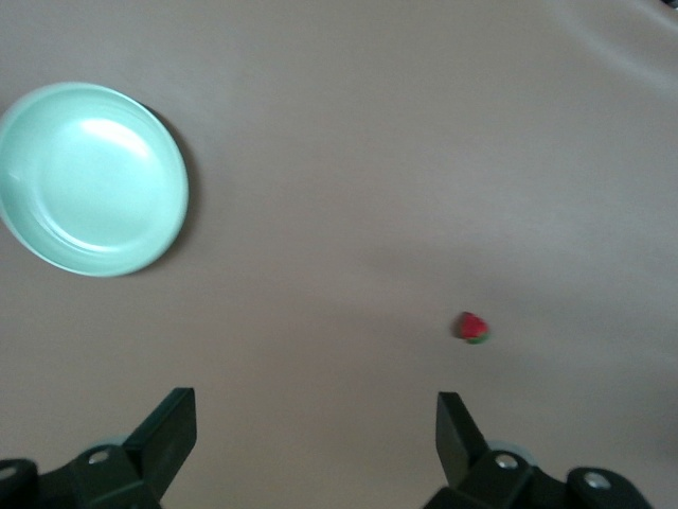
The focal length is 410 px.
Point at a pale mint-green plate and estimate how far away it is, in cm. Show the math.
Pixel: (95, 185)
Edge pixels: (94, 85), (94, 275)
Size in the image = 275 - 85 = 190 px
Actual size: about 19.8 cm
Depth = focal length * actual size / size in the image = 410 * 19.8 / 190 = 42.7 cm
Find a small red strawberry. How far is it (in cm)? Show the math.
Pixel: (471, 328)
Edge pixels: (457, 320), (487, 338)
Size in the image = sqrt((487 - 457)^2 + (338 - 320)^2) = 35 px
Actual size: about 4.2 cm
Depth = focal length * actual size / size in the image = 410 * 4.2 / 35 = 49.2 cm
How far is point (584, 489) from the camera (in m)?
0.093
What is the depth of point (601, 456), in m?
0.552
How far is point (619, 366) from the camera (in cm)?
53.0
